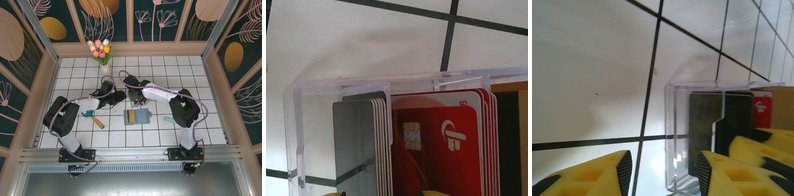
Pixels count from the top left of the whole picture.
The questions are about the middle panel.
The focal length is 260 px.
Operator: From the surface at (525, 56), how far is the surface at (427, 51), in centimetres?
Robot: 5.6 centimetres
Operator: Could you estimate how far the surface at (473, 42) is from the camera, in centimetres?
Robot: 14.8 centimetres
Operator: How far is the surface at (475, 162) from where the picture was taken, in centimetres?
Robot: 8.4 centimetres
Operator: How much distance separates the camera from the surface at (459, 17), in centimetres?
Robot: 14.8 centimetres
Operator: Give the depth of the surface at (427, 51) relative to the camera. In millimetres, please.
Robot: 145 millimetres
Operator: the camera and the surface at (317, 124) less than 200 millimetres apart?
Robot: yes
